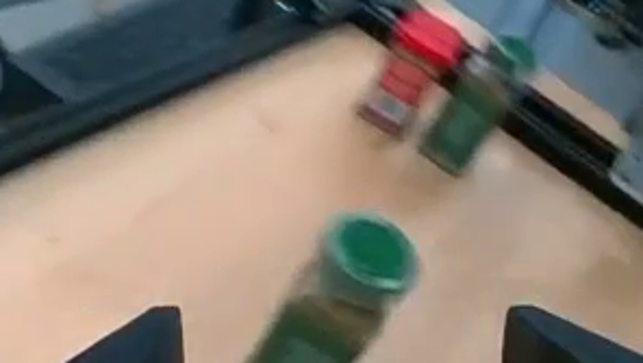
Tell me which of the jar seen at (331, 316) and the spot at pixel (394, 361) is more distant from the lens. It's the spot at pixel (394, 361).
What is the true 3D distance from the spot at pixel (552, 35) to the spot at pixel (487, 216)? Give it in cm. 272.1 centimeters or so.
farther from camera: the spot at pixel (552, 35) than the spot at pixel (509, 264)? Yep
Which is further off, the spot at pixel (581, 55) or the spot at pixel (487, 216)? The spot at pixel (581, 55) is farther.
